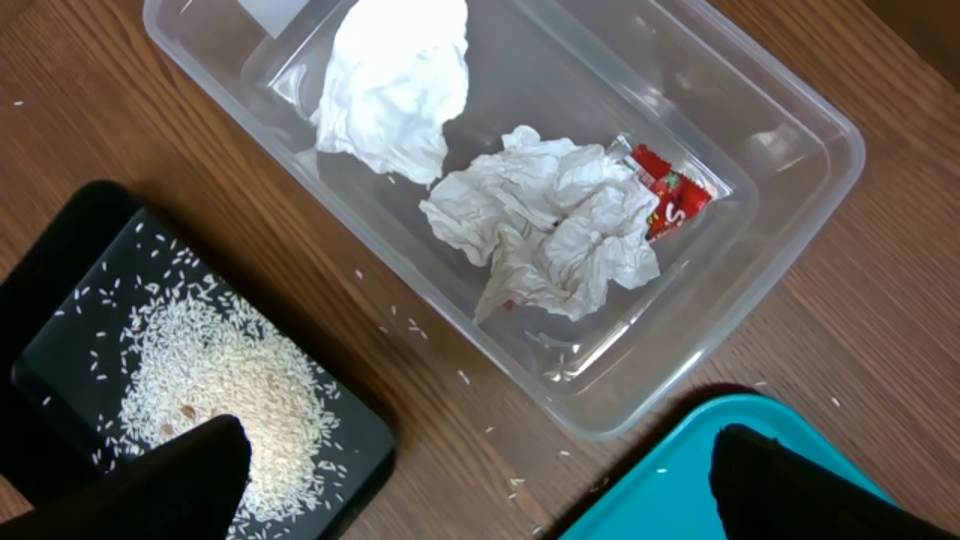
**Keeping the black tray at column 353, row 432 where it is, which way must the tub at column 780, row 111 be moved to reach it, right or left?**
left

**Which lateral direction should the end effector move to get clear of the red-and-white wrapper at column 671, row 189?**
left

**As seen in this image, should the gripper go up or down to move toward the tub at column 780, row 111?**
up

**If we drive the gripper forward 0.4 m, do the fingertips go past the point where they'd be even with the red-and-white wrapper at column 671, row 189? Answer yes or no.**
yes

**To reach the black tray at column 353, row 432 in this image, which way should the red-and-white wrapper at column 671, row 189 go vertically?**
down

